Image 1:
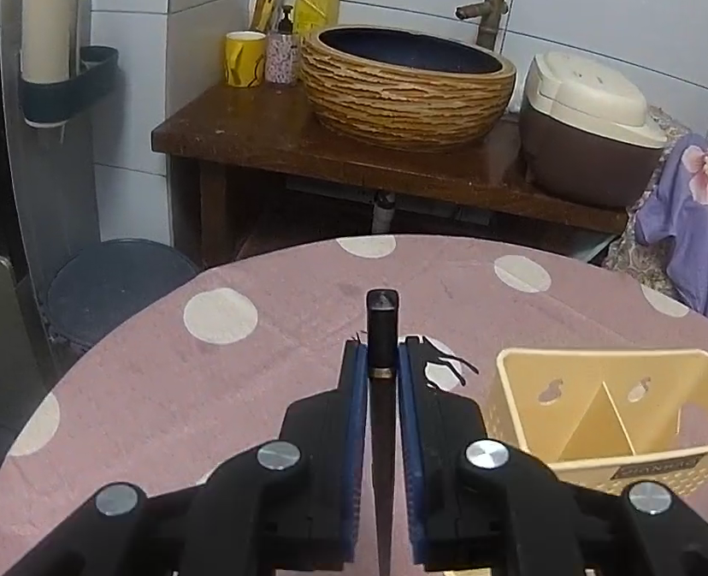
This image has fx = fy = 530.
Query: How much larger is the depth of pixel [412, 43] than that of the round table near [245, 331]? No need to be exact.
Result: 52 cm
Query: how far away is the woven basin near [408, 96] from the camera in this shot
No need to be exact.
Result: 74 cm
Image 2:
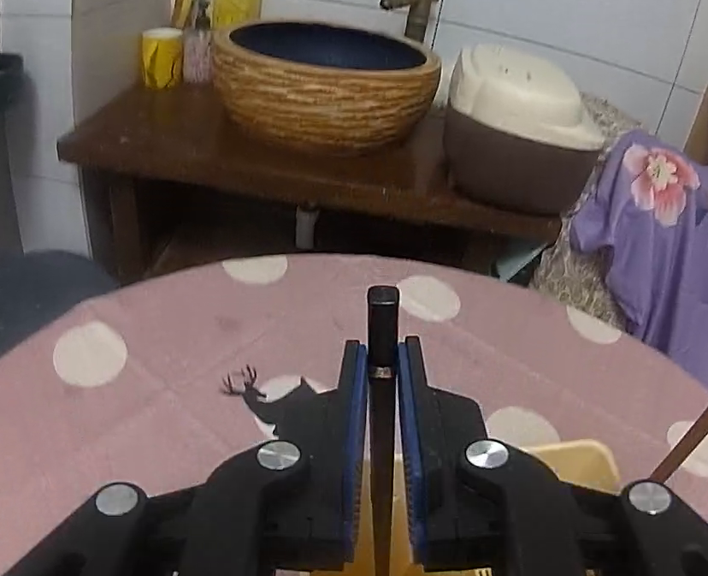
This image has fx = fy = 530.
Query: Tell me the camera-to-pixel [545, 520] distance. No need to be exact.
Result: 6 cm
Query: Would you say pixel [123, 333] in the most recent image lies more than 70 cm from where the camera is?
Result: nope
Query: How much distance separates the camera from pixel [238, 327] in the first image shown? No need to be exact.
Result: 46 cm
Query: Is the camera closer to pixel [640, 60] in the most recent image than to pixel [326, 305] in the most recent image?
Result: nope
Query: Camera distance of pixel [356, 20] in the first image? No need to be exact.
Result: 107 cm
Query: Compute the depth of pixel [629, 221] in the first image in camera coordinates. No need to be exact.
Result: 77 cm
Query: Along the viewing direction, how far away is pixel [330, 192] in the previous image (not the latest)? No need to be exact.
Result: 120 cm
